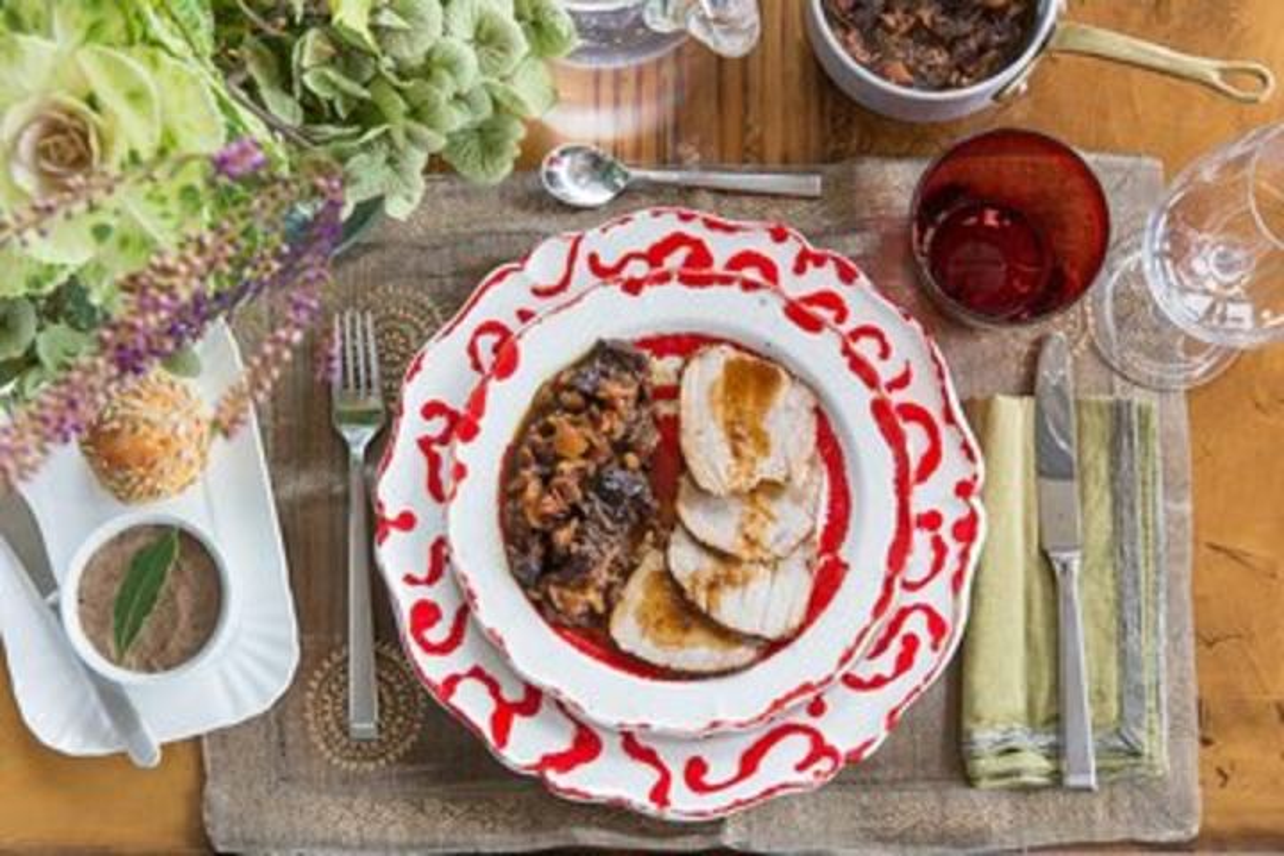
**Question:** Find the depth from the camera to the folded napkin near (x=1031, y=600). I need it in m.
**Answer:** 1.49

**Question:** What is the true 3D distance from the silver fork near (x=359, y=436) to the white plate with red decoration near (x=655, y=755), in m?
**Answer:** 0.22

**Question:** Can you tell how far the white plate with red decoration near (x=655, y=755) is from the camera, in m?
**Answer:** 1.45

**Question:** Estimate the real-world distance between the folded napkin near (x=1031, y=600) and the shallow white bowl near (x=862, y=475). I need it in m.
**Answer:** 0.11

